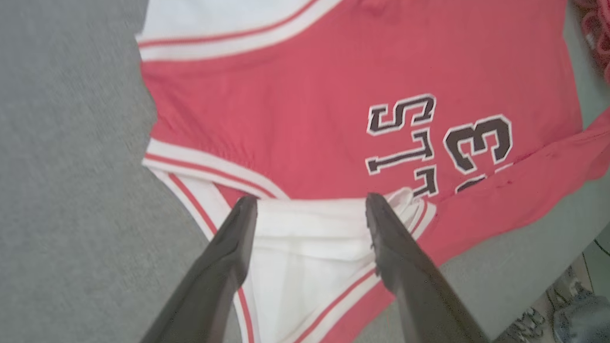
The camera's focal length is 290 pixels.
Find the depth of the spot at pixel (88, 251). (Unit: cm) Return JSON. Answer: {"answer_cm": 16.2}
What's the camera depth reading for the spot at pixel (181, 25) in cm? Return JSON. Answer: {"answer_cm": 18.2}
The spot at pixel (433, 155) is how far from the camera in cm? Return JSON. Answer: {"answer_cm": 23.3}
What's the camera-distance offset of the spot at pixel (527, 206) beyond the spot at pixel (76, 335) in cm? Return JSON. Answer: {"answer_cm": 9.0}
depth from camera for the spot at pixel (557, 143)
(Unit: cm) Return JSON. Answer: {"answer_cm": 26.2}
